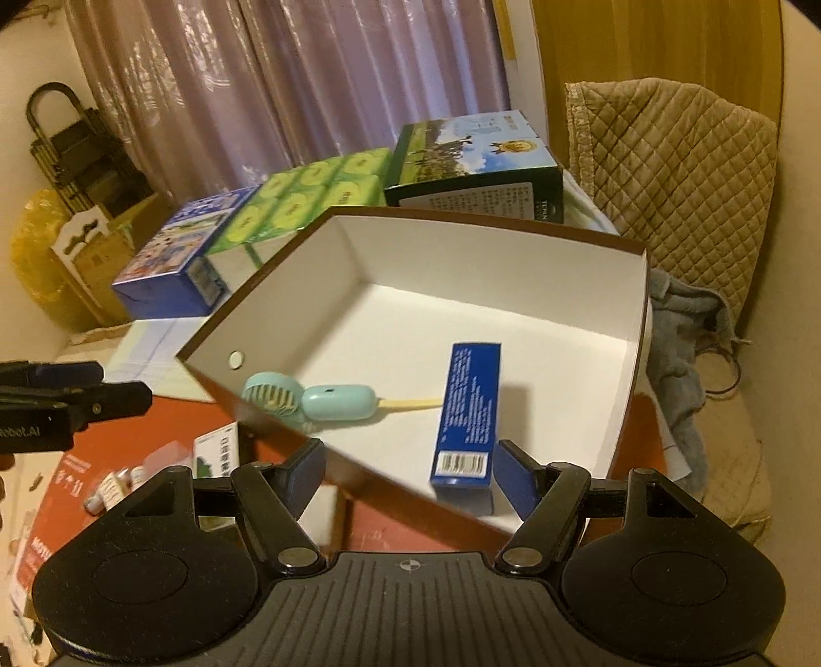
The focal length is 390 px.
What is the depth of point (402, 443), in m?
0.330
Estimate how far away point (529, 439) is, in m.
0.303
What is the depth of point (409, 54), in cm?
103.1
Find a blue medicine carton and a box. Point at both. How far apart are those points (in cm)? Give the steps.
Blue medicine carton: at (466, 440), depth ~ 24.4 cm
Box: at (480, 163), depth ~ 39.0 cm
Difference across the image ~ 27.5 cm
Depth difference = 39.0 - 24.4 = 14.6 cm
Straight-line distance = sqrt(difference across the image**2 + depth difference**2) = sqrt(27.5**2 + 14.6**2) = 31.1 cm
